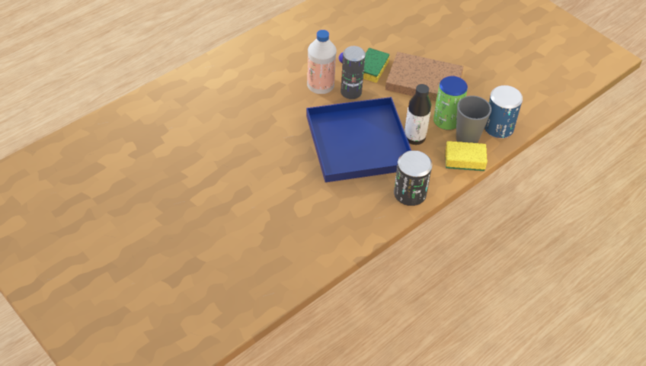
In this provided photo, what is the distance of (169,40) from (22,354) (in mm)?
1369

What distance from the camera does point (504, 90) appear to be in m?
2.106

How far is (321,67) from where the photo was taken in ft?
7.114

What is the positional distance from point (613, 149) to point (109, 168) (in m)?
1.830

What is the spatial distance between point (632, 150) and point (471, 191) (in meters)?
0.612

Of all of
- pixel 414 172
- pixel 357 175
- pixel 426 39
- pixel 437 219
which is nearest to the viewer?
pixel 414 172

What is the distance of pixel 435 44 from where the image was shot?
236.9 cm

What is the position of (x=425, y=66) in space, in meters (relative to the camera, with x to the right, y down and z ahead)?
(0.257, -0.292, 2.272)

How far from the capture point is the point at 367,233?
196.1 centimetres

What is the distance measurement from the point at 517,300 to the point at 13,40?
6.771ft

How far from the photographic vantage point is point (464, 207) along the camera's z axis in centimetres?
293.4

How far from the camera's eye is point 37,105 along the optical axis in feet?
10.390

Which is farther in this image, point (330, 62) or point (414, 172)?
point (330, 62)

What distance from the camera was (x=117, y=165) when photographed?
81.24 inches

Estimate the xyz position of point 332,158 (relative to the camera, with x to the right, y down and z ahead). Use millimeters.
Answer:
(22, -57, 2096)

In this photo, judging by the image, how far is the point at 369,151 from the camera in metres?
2.113

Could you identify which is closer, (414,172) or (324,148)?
(414,172)
